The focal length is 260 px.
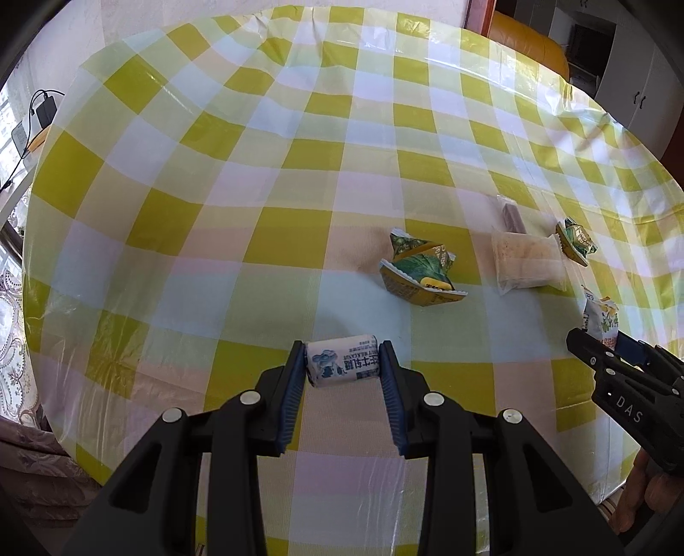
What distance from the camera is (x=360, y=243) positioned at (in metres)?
0.184

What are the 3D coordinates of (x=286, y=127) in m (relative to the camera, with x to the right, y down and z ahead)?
(-0.064, -0.177, 0.255)

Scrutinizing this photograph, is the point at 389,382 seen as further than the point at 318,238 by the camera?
No

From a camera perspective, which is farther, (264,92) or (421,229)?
(264,92)

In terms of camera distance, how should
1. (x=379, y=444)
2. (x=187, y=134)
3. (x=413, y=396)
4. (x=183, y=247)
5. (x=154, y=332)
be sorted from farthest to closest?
(x=187, y=134), (x=183, y=247), (x=154, y=332), (x=379, y=444), (x=413, y=396)

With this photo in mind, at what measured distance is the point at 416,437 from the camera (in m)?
0.063

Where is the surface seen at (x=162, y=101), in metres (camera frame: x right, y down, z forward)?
(-0.177, -0.179, 0.164)

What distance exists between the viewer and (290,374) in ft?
0.293

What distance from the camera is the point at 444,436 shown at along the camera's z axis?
58 mm

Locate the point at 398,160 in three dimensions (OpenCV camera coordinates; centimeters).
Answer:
(5.6, -12.7, 24.4)

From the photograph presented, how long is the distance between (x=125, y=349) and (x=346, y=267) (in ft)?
0.547

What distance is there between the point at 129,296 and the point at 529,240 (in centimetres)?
31.1

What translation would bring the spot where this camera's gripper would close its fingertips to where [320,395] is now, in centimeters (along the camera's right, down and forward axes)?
(-1.2, 2.4, 0.0)

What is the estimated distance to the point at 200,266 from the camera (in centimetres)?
16.8

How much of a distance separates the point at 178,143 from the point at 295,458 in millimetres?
273

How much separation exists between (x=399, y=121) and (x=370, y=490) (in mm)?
366

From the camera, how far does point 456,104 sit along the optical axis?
0.978 feet

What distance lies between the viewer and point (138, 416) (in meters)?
0.110

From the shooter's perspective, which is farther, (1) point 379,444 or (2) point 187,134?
(2) point 187,134

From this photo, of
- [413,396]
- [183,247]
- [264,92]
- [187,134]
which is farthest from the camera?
[264,92]

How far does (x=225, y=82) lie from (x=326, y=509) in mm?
408

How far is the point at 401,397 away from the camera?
78 mm

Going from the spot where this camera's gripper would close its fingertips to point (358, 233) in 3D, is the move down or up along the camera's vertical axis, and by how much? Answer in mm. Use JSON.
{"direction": "up", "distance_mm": 72}

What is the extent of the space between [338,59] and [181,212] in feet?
1.038

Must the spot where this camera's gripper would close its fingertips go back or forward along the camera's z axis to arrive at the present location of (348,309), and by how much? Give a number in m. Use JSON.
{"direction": "forward", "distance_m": 0.027}

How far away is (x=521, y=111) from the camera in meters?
0.302

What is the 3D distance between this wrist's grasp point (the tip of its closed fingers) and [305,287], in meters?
0.052
